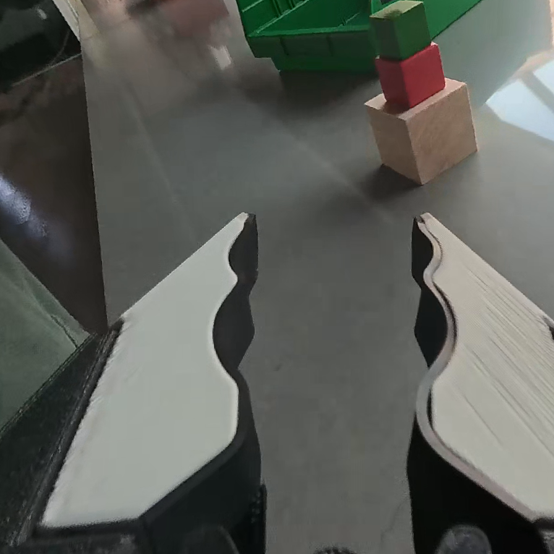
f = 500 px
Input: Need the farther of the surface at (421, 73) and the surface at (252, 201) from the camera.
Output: The surface at (252, 201).
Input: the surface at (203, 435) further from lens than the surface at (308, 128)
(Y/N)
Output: N.
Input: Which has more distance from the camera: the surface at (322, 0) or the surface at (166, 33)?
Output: The surface at (166, 33).
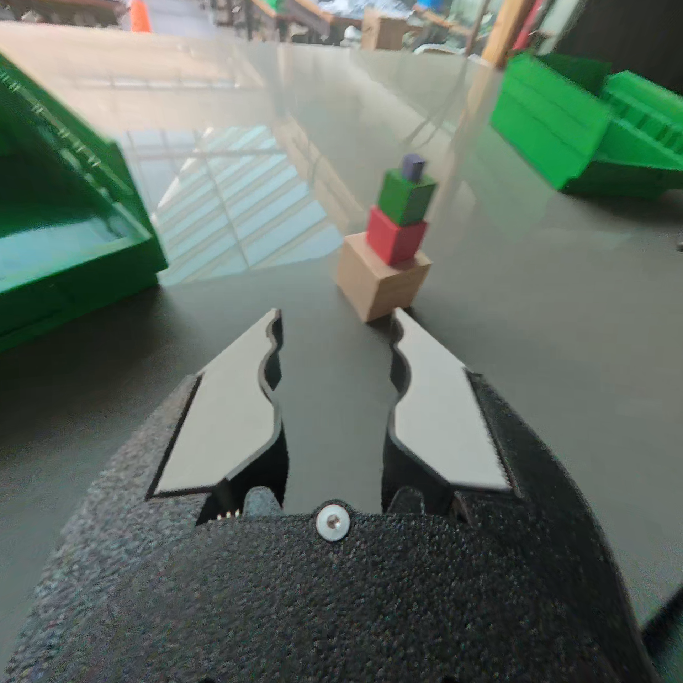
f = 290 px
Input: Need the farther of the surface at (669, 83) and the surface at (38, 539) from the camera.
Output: The surface at (669, 83).
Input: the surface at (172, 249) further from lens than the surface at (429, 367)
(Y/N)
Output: Y.
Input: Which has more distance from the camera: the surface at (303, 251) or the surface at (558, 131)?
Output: The surface at (558, 131).
